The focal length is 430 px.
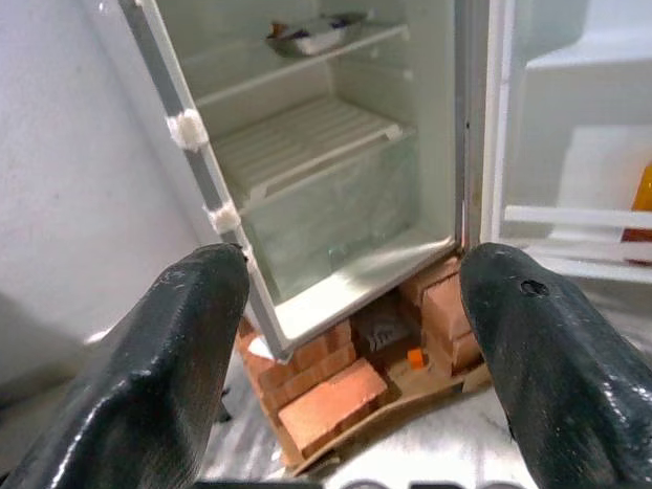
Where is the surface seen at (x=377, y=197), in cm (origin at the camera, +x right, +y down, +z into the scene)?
(10.5, -9.5, 84.7)

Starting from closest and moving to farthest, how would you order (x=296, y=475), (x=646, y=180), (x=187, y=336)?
(x=187, y=336)
(x=646, y=180)
(x=296, y=475)

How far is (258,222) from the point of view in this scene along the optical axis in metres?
0.711

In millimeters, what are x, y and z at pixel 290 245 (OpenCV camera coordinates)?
(-65, 2, 783)

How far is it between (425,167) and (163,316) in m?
0.819

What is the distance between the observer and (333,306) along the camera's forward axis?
812mm

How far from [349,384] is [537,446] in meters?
0.855

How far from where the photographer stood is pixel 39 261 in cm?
94.3

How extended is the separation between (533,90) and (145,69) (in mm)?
489

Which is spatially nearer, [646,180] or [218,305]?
[218,305]

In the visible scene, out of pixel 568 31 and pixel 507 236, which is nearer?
pixel 568 31

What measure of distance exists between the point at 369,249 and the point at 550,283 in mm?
830

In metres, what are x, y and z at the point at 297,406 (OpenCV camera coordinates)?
(-0.059, 0.336, 0.871)

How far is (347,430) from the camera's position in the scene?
2.676 ft

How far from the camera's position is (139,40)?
38.9 centimetres

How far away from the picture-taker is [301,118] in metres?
0.871

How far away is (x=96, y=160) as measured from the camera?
902 millimetres

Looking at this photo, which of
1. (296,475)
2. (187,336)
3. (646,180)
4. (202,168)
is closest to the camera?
(187,336)

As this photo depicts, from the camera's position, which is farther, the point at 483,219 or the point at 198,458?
the point at 483,219

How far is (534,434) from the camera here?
0.070 metres

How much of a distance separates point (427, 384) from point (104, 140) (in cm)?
86.8

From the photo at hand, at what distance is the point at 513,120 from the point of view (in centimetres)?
59.4

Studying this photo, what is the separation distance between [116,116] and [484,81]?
0.725m
